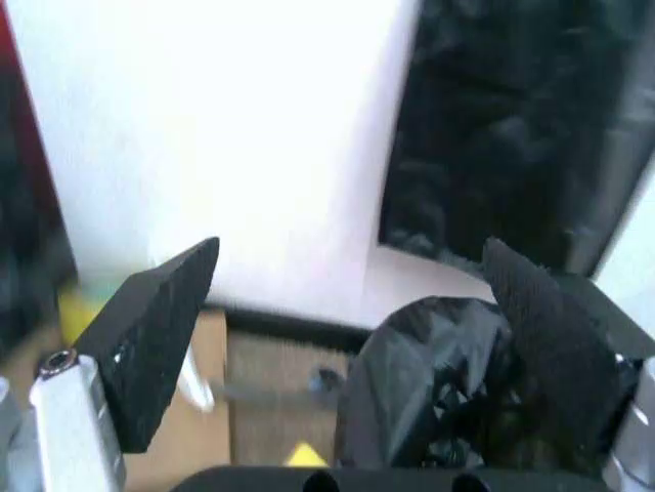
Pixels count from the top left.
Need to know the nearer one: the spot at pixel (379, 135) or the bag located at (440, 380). the bag located at (440, 380)
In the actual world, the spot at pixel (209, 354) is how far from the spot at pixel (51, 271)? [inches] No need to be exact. ~10 in
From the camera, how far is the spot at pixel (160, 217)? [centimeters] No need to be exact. ~48 cm
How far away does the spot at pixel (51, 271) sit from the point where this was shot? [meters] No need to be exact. ~0.46 m
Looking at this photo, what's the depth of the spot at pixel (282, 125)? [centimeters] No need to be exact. ~41 cm
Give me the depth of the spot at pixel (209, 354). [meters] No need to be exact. ~0.46 m
